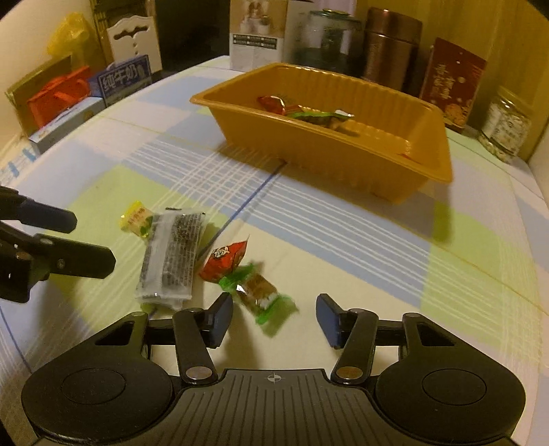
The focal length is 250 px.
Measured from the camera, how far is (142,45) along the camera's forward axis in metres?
0.970

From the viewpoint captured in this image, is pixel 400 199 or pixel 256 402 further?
pixel 400 199

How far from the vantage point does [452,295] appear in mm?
176

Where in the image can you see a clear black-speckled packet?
[171,257]

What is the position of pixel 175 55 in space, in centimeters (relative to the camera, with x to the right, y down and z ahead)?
(-36.1, -66.8, 71.9)

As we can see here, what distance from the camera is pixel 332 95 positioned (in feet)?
1.112

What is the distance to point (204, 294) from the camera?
0.567 feet

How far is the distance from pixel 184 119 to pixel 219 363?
0.327m

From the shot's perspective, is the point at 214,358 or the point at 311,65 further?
the point at 311,65

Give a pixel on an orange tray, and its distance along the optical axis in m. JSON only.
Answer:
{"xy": [308, 161], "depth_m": 0.251}

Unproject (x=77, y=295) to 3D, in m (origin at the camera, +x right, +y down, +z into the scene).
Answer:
(-0.161, 0.047, 0.162)

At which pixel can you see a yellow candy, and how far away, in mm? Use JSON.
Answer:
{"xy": [137, 219], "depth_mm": 199}

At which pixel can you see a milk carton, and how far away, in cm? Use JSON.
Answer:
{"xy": [125, 79], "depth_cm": 65.6}

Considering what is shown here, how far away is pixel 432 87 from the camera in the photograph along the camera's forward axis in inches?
13.64

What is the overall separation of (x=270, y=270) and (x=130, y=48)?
1473mm

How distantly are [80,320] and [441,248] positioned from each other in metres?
0.317

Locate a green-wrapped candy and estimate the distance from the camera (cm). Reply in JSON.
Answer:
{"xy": [262, 293], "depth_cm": 15.9}

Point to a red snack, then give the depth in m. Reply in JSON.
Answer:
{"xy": [225, 258], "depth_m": 0.162}

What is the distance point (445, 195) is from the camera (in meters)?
0.255

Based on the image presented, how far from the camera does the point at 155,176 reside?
0.823ft

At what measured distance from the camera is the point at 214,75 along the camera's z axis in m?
0.463

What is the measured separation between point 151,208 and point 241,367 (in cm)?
16.5

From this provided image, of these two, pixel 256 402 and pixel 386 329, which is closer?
pixel 256 402
